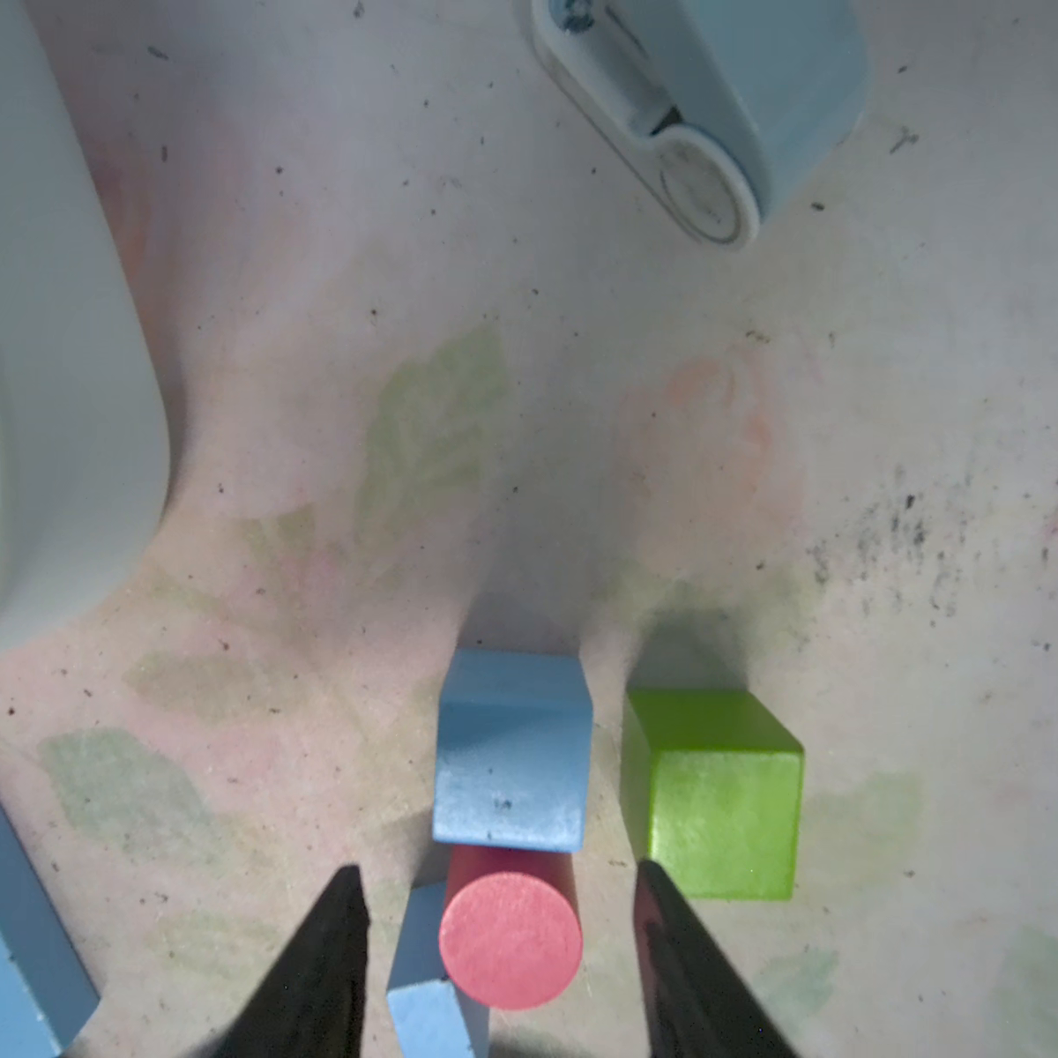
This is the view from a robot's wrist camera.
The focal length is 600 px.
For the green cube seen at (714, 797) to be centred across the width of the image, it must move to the left.
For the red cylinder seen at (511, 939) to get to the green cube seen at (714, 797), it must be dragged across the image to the right.
